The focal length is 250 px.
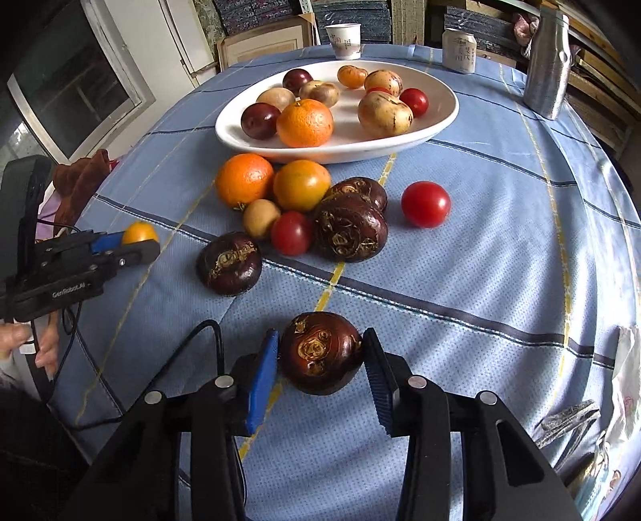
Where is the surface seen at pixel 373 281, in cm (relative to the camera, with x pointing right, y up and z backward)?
(3.0, -0.5, -14.3)

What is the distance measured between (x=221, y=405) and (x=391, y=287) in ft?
0.357

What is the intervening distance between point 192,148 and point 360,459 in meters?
0.372

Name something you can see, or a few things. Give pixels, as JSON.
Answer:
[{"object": "dark brown water chestnut", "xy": [320, 354]}, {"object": "silver bottle", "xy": [547, 64]}, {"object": "paper cup", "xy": [343, 36]}, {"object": "white oval plate", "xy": [400, 136]}, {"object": "can", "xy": [459, 50]}, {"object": "black cable", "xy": [211, 324]}]

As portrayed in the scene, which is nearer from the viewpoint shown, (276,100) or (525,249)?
(525,249)

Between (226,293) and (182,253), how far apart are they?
76 mm

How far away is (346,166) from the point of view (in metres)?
0.191

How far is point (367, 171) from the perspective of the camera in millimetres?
185

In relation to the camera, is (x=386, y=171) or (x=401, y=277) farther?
(x=386, y=171)

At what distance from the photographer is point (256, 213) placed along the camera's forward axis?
155mm

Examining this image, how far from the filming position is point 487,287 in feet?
0.412

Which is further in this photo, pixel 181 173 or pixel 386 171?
pixel 181 173

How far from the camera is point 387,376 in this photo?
79 millimetres

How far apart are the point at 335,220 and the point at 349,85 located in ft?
0.811

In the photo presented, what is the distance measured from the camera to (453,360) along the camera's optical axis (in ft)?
0.371

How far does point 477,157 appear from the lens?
0.176 metres

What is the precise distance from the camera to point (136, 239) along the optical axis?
0.540 feet

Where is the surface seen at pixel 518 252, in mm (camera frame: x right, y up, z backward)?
(135, 14, -131)
